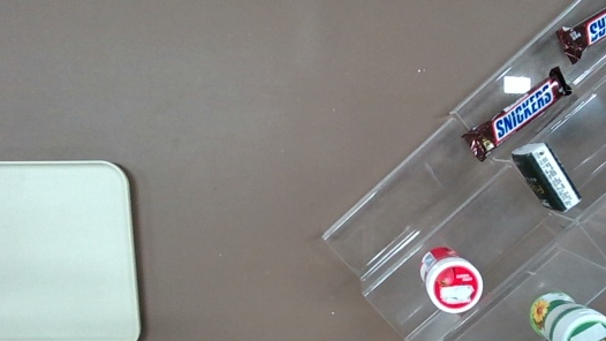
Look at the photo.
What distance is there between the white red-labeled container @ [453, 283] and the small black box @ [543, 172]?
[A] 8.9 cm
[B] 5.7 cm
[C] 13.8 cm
[C] 13.8 cm
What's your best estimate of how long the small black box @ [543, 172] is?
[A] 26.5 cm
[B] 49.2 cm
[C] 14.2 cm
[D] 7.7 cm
[D] 7.7 cm
